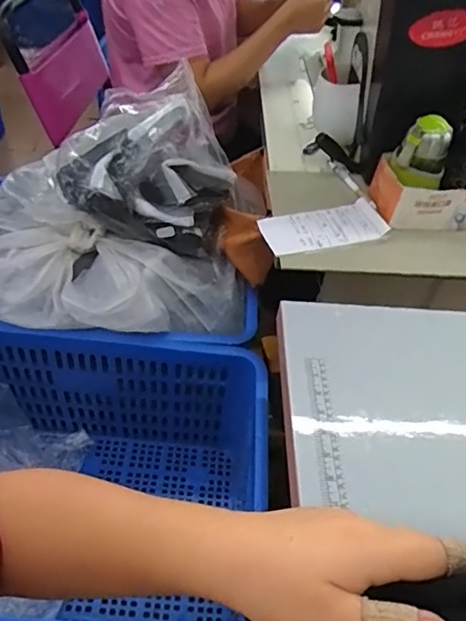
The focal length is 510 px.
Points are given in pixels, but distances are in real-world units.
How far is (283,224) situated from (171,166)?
204 mm

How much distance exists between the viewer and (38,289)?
777 millimetres

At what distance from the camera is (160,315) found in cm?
78.7

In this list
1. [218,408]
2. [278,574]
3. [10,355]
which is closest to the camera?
[278,574]

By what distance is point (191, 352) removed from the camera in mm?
795

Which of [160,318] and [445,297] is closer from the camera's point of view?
[160,318]

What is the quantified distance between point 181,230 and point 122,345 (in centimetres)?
20.6

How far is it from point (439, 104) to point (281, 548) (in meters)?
0.72

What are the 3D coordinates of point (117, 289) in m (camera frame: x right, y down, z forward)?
(-0.177, -0.032, 0.778)

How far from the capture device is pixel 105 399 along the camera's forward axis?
0.91 meters

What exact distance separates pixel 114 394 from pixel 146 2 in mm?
702

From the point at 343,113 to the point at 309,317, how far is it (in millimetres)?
386

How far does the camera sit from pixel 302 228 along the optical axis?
2.443ft

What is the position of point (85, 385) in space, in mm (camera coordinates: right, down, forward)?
(-254, 129, 872)

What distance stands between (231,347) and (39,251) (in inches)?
13.40

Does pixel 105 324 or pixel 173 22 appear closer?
pixel 105 324

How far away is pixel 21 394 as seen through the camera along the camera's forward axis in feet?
2.90

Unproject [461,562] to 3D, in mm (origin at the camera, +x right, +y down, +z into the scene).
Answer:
(113, 125, 252)

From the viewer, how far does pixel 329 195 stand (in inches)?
35.63

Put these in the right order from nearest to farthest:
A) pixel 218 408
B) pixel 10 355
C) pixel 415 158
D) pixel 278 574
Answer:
pixel 278 574, pixel 415 158, pixel 10 355, pixel 218 408

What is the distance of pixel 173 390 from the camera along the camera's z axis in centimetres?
86.5

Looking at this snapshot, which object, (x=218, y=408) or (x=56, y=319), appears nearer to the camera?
(x=56, y=319)

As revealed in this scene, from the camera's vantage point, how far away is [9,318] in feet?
2.51
